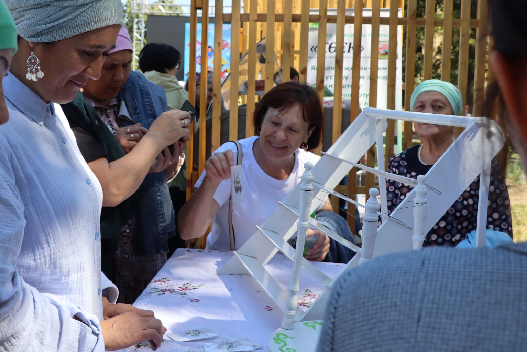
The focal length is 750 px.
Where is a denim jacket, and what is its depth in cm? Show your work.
Pixel: (153, 183)
Endpoints: (138, 72), (157, 254)
Apparent size = sqrt((157 - 138)**2 + (254 - 72)**2) = 183 px
True size ~ 64.1 cm
Depth = focal length * true size / apparent size = 750 * 64.1 / 183 = 262.7 cm
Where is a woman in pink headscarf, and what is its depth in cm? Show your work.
Pixel: (151, 197)
Endpoints: (122, 27), (133, 300)
Apparent size = sqrt((133 - 122)**2 + (300 - 27)**2) = 273 px
True size ~ 94.0 cm
Depth = focal length * true size / apparent size = 750 * 94.0 / 273 = 258.2 cm
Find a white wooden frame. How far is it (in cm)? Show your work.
Pixel: (394, 224)
Endpoints: (219, 272), (501, 131)
Apparent size = sqrt((501 - 219)**2 + (272 - 131)**2) = 315 px
True size ~ 86.8 cm
Depth = focal length * true size / apparent size = 750 * 86.8 / 315 = 206.7 cm
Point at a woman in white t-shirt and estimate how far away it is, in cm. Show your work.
Pixel: (260, 171)
Endpoints: (207, 247), (315, 91)
Apparent size = sqrt((315 - 207)**2 + (247 - 91)**2) = 190 px
True size ~ 71.2 cm
Depth = focal length * true size / apparent size = 750 * 71.2 / 190 = 281.1 cm
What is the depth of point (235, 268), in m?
2.501
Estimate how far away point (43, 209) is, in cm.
168.5
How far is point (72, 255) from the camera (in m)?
1.744
